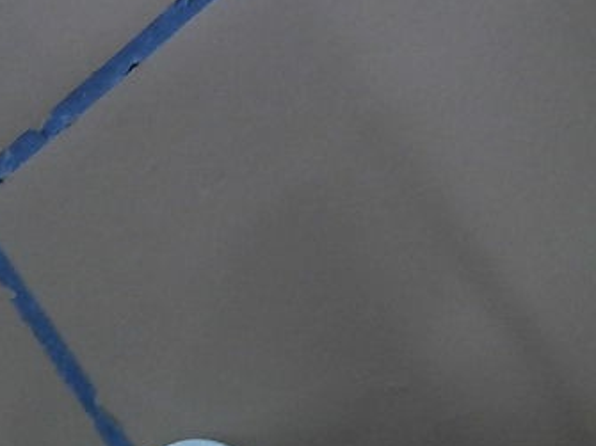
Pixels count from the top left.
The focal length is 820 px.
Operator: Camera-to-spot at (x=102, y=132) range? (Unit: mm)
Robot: 325
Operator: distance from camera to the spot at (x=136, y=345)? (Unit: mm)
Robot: 326
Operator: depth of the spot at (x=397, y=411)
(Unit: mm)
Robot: 309
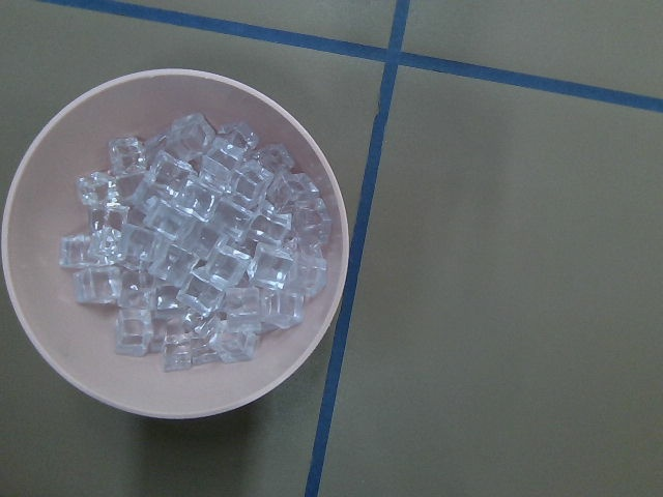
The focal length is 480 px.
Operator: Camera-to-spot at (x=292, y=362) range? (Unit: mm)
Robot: 278
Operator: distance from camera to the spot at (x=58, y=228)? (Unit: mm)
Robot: 313
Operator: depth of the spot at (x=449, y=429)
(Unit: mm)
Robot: 373
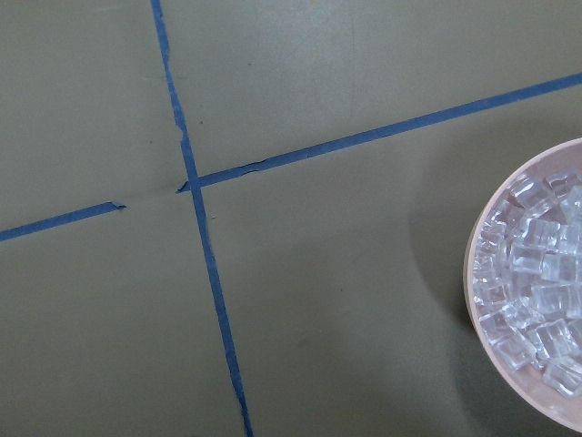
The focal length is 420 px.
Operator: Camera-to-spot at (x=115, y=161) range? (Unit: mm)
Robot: 423
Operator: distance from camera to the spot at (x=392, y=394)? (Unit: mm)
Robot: 376
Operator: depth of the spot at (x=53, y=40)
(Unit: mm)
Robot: 442
